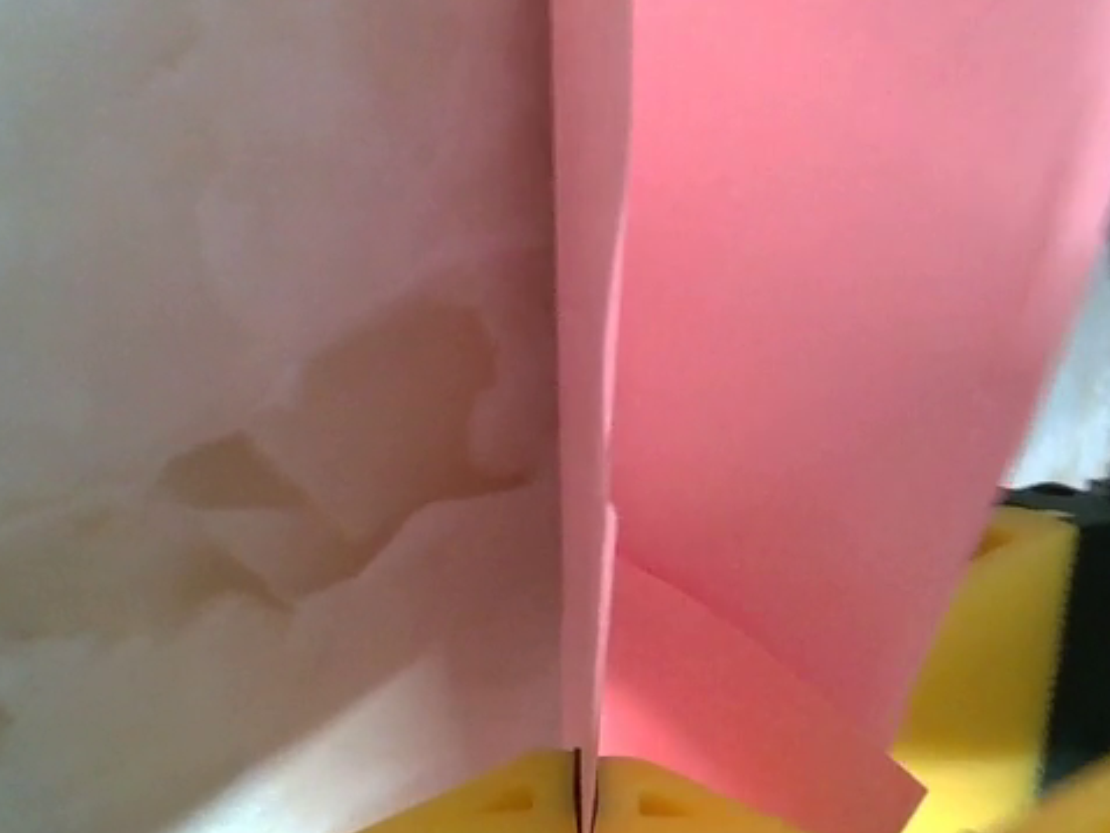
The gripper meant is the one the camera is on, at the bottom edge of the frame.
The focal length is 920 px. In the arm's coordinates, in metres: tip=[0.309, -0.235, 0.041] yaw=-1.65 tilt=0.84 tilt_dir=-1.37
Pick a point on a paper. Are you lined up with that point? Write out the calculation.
Paper: at (892, 103)
Going straight down, the gripper lands at: (422, 712)
Offset right in the image: about 0.044 m
Offset up in the image: about 0.072 m
Image right, in the arm's axes = (cos(yaw), sin(yaw)) = (cos(-1.65), sin(-1.65)) = (-0.079, -0.997)
Image up, in the arm's axes = (-sin(yaw), cos(yaw)) = (0.997, -0.079)
Move = offset right * image right + offset up * image up = 0.044 * (-0.079, -0.997) + 0.072 * (0.997, -0.079) = (0.068, -0.050) m
Target = tip + move = (0.309, -0.235) + (0.068, -0.050) = (0.377, -0.285) m
Distance to move = sqrt(0.068^2 + (-0.050)^2) = 0.084 m
Lined up (within 0.02 m)? 0.084 >= 0.02, so no
